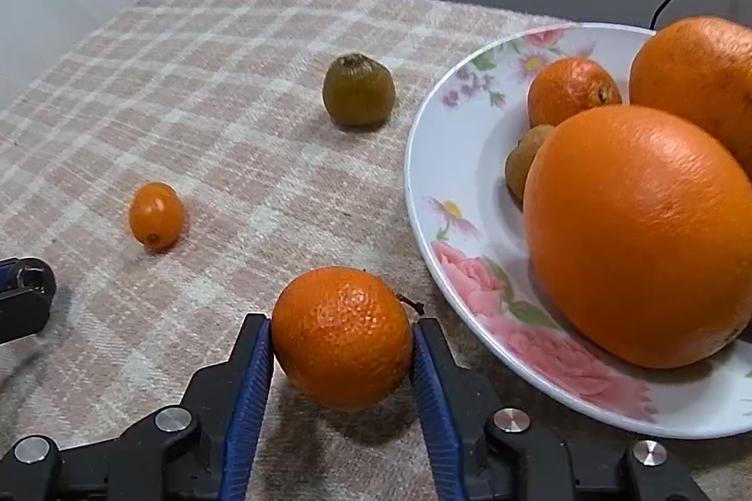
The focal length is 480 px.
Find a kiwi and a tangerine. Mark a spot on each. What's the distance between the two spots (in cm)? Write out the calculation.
Kiwi: pixel (360, 96), depth ≈ 20.3 cm
Tangerine: pixel (648, 246), depth ≈ 8.7 cm
Difference in the image plane ≈ 8.0 cm
Depth difference = 20.3 - 8.7 = 11.6 cm
Distance = √(difference in the image plane² + depth difference²) = √(8.0² + 11.6²) = 14.1 cm
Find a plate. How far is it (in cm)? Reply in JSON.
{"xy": [463, 211], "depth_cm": 14.6}
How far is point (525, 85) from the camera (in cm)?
18.2
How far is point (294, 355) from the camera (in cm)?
11.0
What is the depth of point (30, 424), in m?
0.143
